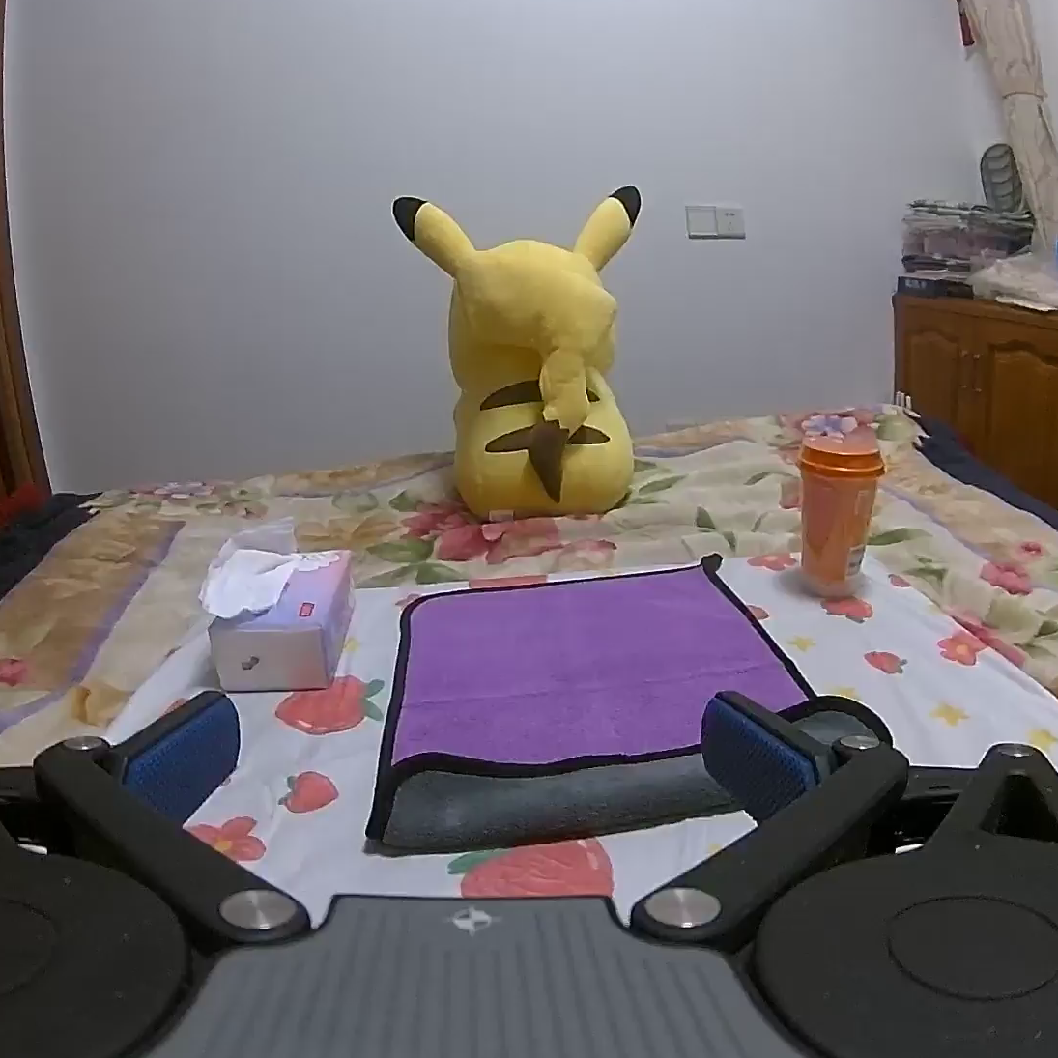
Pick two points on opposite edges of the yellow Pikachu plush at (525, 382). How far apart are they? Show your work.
Real span ≈ 33.8 cm
Edge pixels: (518, 240), (532, 515)
Apparent span = √((532 − 518)² + (515 − 240)²) = 275 px
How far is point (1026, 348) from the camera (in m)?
1.242
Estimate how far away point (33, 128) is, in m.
1.471
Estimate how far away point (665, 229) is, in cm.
170.1
